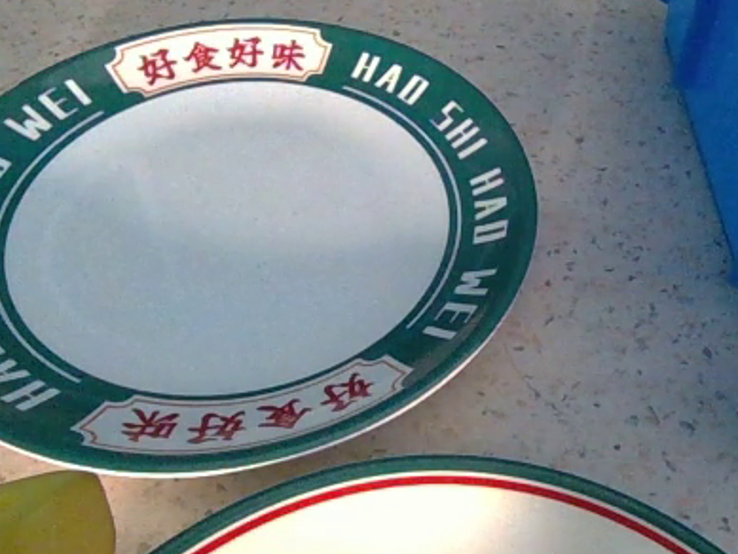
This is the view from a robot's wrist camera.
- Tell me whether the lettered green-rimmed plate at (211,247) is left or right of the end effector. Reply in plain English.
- It's left for the lettered green-rimmed plate at (211,247).
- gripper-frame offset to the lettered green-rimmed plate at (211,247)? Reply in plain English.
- The gripper should go 8.1 cm left, 3.0 cm down and 13.2 cm forward.
